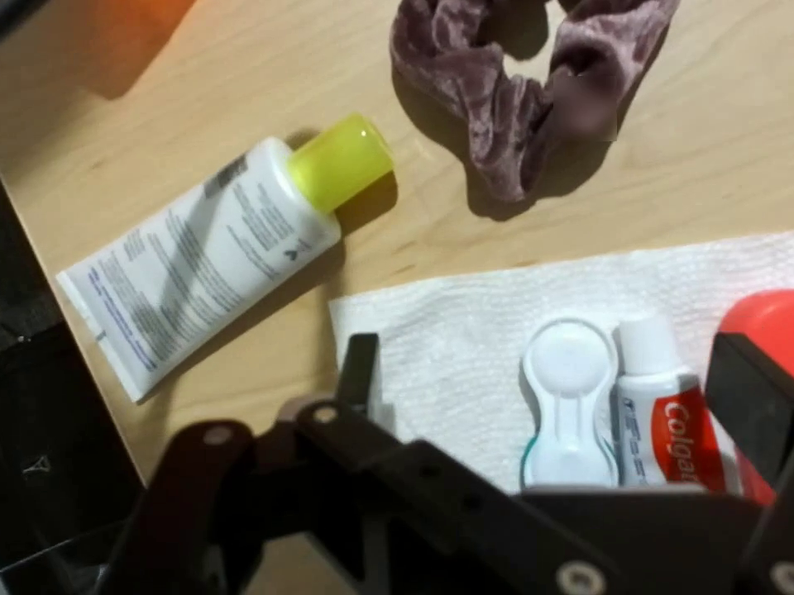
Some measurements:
Input: How wide must the gripper open to fit around the yellow-capped tube seen at 198,265 (m)?
Output: 0.041
Input: What's the depth to the yellow-capped tube seen at 198,265 (m)?
Output: 0.197
Input: what is distance between the single white paper towel seen at 438,347 and the Colgate tube seen at 667,426
Measure in m.
Output: 0.078
Input: I want to know how far the single white paper towel seen at 438,347 is from the camera. Measure in m.
Output: 0.210
Input: Give me the range from the camera to the Colgate tube seen at 667,426. Measure in m.
Output: 0.190
